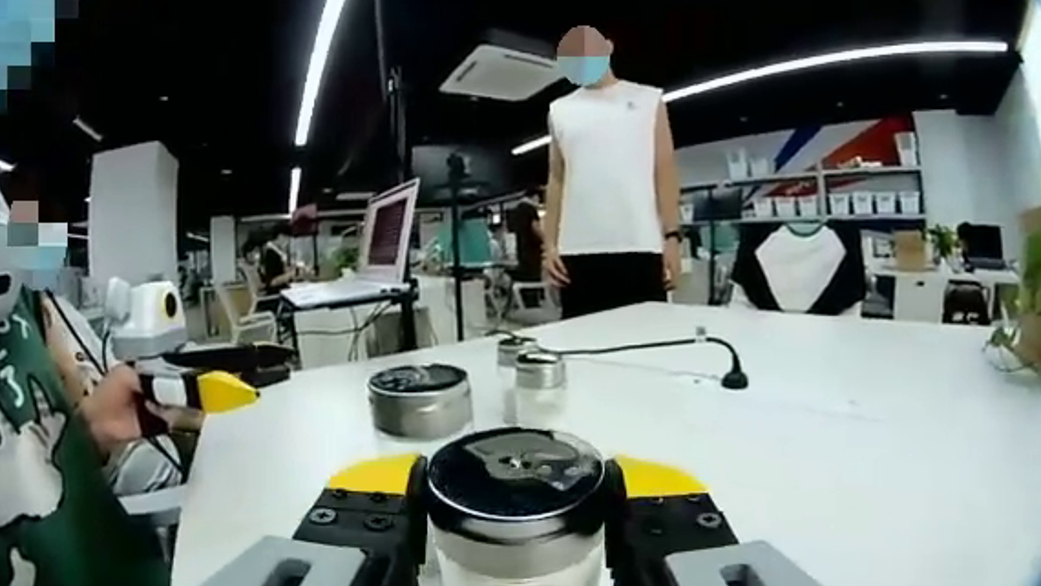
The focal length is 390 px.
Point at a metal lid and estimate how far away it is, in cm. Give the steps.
Location: (539, 367)
Endpoints: (515, 368), (565, 368)
Size in the image = 565 - 515 = 50 px
Physical size ≈ 4.3 cm
Distance from the camera = focal length * physical size / size in the image = 390 * 4.3 / 50 = 33.5 cm
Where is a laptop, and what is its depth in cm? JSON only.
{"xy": [380, 276], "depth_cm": 91.6}
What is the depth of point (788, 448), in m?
0.269
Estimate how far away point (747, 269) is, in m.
1.107
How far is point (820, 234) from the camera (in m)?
0.926
